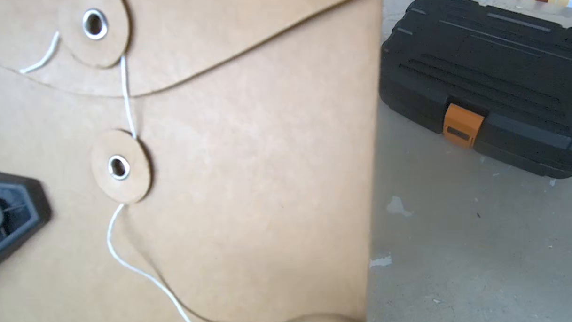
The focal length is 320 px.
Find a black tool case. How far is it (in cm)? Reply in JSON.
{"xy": [548, 80], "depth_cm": 31.9}
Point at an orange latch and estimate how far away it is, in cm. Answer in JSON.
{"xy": [463, 121], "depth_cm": 33.9}
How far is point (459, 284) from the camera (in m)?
0.324
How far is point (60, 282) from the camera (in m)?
0.125
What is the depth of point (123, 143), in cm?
10.5
